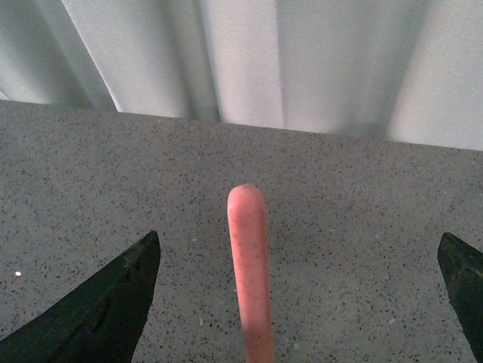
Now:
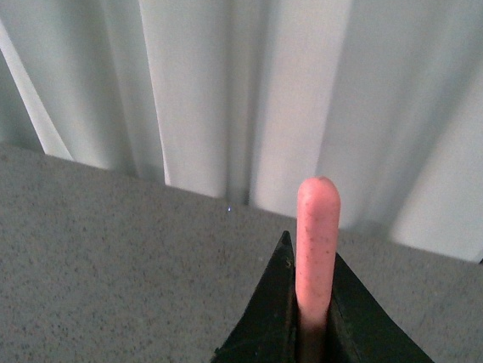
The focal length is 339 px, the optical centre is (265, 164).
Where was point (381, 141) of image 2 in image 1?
[359, 4]
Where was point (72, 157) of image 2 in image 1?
[6, 96]
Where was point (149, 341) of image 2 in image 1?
hidden
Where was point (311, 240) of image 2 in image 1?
moved
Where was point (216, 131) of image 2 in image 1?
[151, 28]
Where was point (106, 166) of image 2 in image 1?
[47, 100]
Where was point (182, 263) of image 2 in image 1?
[137, 194]
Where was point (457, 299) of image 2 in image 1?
[470, 195]
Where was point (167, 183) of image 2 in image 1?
[119, 110]
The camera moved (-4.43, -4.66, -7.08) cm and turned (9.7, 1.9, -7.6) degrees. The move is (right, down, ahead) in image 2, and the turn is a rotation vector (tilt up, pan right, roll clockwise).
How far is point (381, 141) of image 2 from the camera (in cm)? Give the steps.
Same point in image 1: (359, 4)
Lens distortion: small
Corrected for the turn = (359, 4) rotated by (-9.7, -1.9, 7.6) degrees = (357, 82)
Parallax in y = 82 - 141 = -59 px
Pixels from centre = 82 - 164 = -82 px
Depth = (focal length · move down - pixels from centre · move ahead) / parallax = (339 · (-4.66) - (-82) · (-7.08)) / (-59) = (-1579.74 - 580.56) / (-59) = -2160.3 / (-59) = 36.6 cm
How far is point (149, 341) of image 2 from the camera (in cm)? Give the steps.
Same point in image 1: hidden, so can't triangulate
Estimated depth ≈ 31.4 cm
